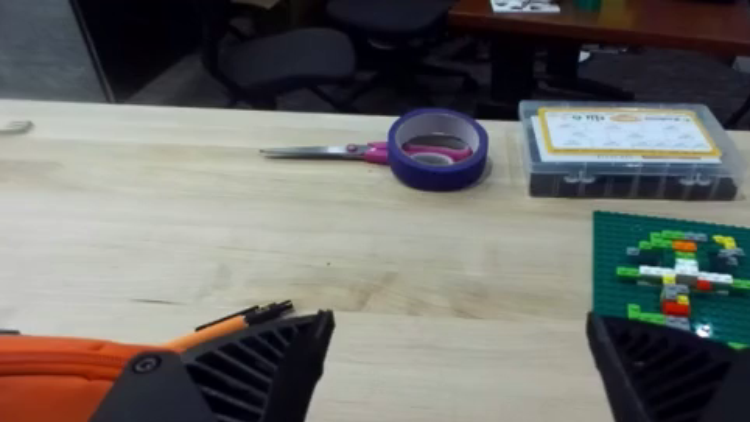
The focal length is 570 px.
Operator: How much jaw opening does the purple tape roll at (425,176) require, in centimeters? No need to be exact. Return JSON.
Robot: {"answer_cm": 9}
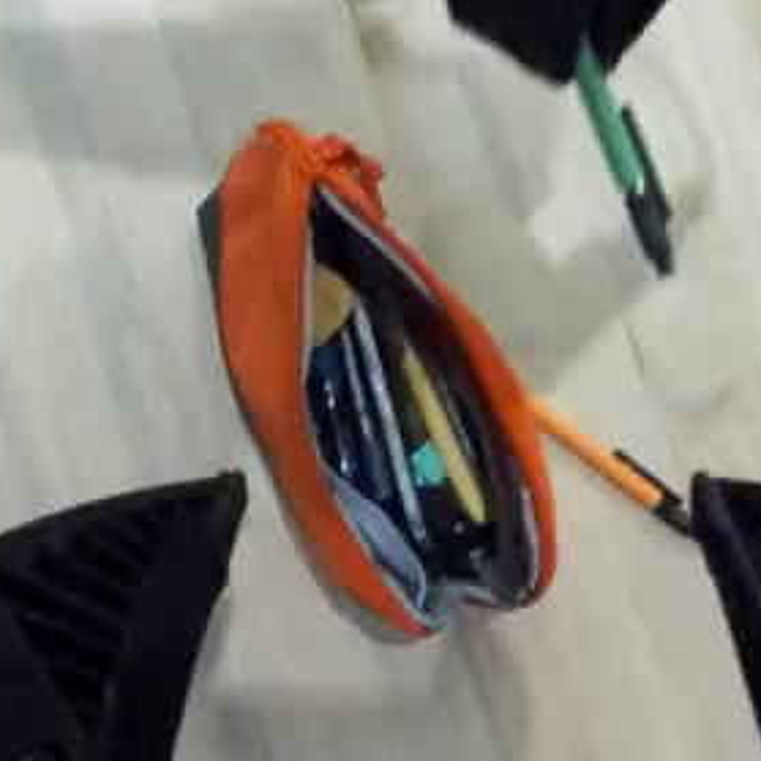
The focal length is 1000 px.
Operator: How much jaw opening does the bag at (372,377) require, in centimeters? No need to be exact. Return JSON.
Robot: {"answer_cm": 10}
